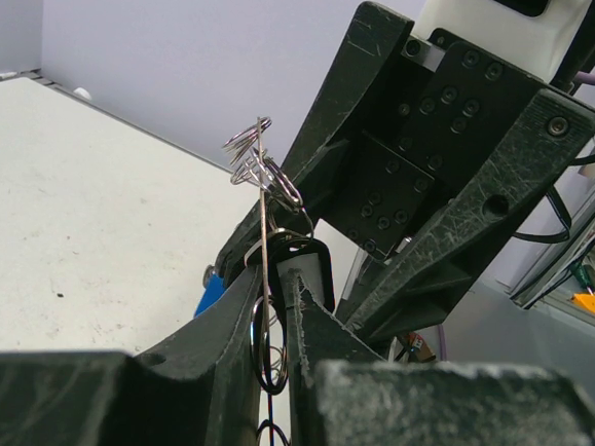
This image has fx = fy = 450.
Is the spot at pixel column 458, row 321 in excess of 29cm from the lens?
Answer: yep
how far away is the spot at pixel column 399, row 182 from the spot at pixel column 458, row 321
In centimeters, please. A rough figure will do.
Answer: about 55cm
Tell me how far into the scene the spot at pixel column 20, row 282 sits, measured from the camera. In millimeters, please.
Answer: about 463mm
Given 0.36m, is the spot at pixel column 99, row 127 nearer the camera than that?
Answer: nope
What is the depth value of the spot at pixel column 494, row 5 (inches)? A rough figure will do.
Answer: about 7in
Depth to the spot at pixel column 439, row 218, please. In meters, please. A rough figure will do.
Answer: about 0.16m
